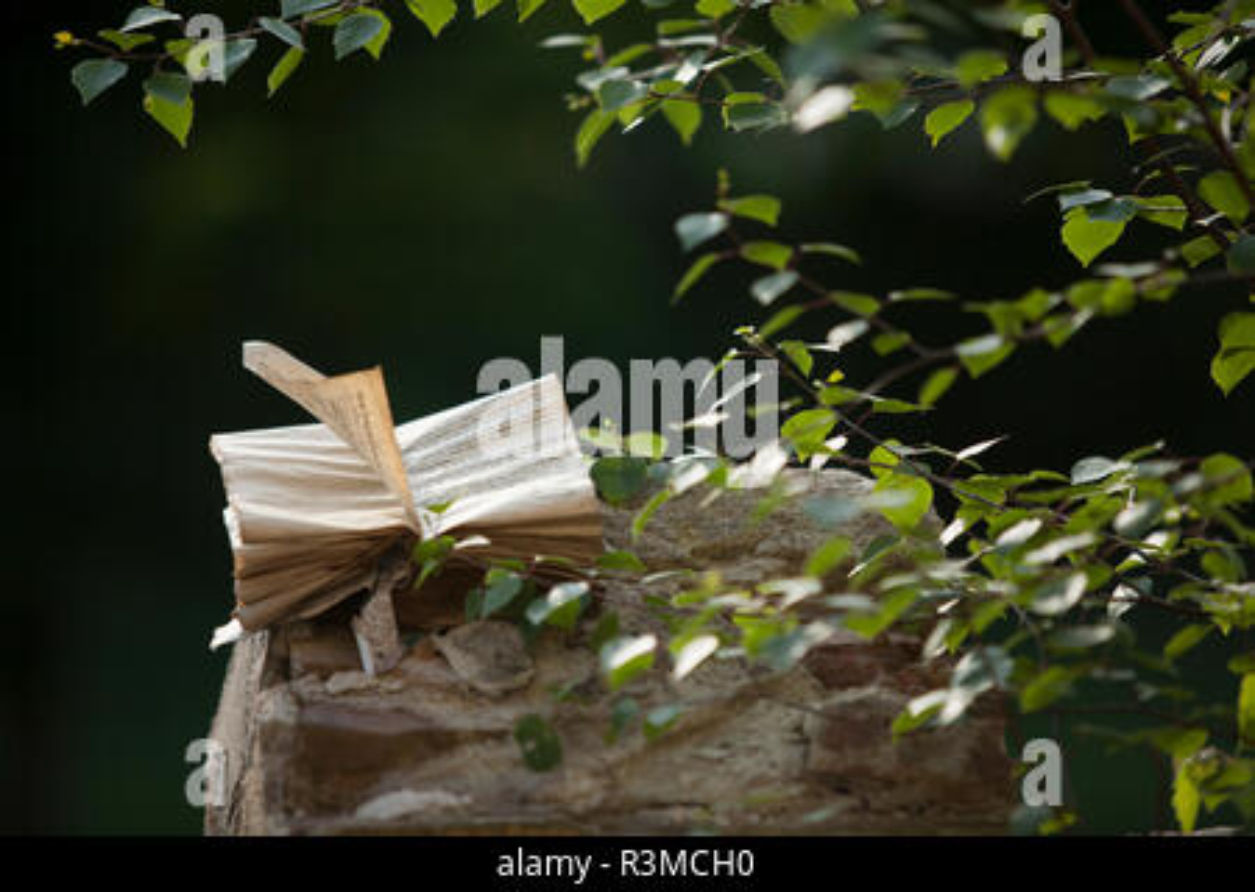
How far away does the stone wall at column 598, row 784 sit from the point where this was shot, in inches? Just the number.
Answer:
51.3
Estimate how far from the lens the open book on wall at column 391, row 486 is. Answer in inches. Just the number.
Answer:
54.6
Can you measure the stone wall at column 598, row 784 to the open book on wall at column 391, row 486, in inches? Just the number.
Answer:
9.1
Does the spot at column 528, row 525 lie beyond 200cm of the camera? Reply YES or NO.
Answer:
NO
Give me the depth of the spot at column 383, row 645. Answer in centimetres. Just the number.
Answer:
135.2
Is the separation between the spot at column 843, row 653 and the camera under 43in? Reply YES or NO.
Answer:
NO
